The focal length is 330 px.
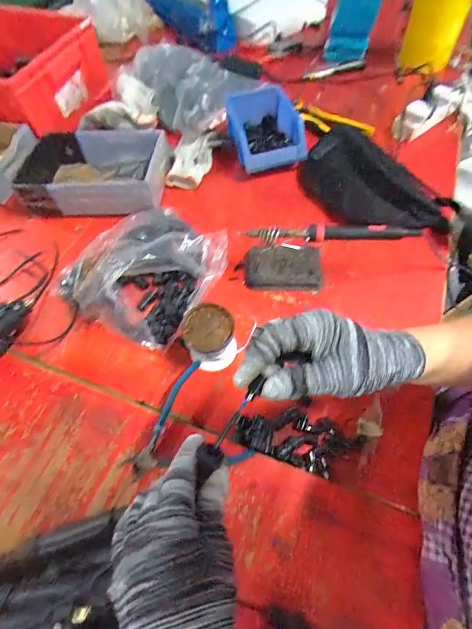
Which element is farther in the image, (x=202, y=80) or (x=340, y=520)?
(x=202, y=80)

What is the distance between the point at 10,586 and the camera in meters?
0.307

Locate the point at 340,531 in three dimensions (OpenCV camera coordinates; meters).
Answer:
(0.114, 0.238, 0.357)

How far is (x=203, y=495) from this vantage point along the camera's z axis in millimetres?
226

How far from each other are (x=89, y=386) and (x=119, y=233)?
0.241 meters

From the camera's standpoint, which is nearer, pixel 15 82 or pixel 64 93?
pixel 15 82

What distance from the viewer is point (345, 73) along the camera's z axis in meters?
0.801

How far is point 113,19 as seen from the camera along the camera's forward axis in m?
0.958

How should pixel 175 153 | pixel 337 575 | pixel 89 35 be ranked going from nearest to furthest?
1. pixel 337 575
2. pixel 175 153
3. pixel 89 35

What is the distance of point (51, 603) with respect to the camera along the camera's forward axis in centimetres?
27.8

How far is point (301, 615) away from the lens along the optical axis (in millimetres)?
313

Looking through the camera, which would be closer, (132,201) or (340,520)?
(340,520)

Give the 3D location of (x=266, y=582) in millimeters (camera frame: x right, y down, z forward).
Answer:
(30, 269, 327)

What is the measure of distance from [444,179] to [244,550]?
91.2 cm

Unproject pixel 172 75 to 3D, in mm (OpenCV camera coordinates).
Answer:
(-143, -541, 746)

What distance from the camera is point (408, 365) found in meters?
0.257

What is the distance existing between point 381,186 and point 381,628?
573mm

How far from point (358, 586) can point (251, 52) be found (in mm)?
1143

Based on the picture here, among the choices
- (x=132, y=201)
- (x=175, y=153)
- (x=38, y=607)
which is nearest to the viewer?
(x=38, y=607)

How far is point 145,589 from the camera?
0.178m

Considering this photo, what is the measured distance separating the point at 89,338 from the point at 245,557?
1.138 ft

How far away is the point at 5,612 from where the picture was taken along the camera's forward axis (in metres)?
0.283

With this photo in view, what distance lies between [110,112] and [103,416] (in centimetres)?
62.9
